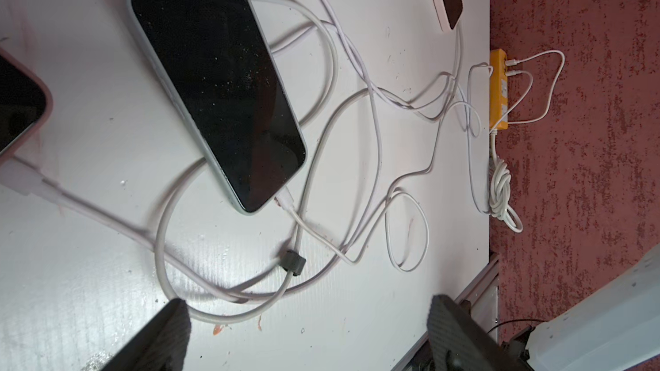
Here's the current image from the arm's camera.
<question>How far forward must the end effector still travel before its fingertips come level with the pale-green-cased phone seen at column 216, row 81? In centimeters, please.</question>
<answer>12.3</answer>
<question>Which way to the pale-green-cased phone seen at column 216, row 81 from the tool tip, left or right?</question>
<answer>left</answer>
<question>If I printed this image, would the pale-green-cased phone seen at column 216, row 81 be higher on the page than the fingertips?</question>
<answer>yes</answer>
